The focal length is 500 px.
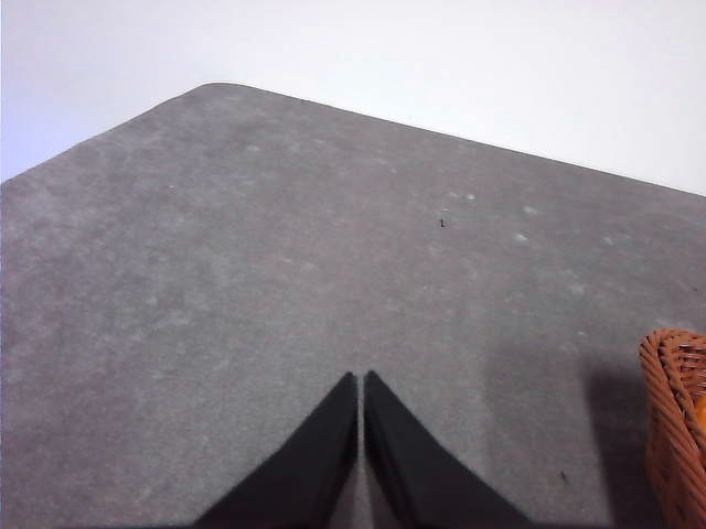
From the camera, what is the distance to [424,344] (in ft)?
1.092

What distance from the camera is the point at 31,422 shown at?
231 mm

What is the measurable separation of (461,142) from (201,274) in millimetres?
481

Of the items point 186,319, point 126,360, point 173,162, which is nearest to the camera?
point 126,360

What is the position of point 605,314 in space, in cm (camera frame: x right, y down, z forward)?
(19.2, 4.1, 40.6)

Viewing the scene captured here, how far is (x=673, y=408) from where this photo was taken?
0.225 meters

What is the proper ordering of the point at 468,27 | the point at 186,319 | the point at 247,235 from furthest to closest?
the point at 468,27 > the point at 247,235 > the point at 186,319

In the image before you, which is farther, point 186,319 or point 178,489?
point 186,319

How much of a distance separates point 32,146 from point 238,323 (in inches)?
29.53

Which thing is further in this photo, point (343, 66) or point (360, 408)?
point (343, 66)

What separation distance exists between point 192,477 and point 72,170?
32.3 centimetres

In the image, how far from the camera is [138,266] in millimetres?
342

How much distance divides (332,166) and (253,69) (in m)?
0.277

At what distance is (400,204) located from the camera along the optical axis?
505 millimetres

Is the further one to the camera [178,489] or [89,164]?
[89,164]

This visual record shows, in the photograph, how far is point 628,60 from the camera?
640mm

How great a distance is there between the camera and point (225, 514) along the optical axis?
0.070 meters

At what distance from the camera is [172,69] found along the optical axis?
746 millimetres

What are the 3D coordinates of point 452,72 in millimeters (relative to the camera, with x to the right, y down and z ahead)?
(116, -261, 684)

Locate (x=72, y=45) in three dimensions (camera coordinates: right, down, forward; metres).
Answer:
(-0.438, -0.324, 0.745)

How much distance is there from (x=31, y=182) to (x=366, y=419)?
0.407m

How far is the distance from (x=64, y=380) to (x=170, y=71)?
2.026 feet

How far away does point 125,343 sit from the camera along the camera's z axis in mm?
282
